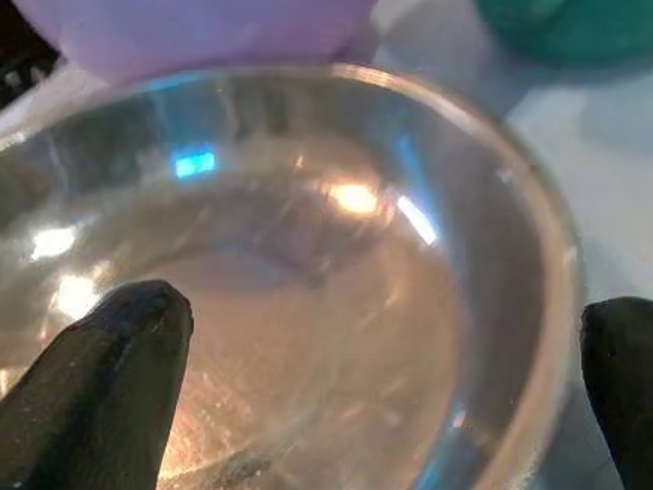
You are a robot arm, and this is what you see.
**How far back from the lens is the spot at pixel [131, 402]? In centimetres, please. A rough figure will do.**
That's 7 cm.

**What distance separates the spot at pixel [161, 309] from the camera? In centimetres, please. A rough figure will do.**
Roughly 9 cm.

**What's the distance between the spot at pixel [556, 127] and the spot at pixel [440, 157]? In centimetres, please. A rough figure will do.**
Around 6 cm.

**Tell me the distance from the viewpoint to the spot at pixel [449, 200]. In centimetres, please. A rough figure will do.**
That's 15 cm.

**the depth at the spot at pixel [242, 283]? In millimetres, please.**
About 162 mm from the camera.

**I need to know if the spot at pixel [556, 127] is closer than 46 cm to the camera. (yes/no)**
Yes

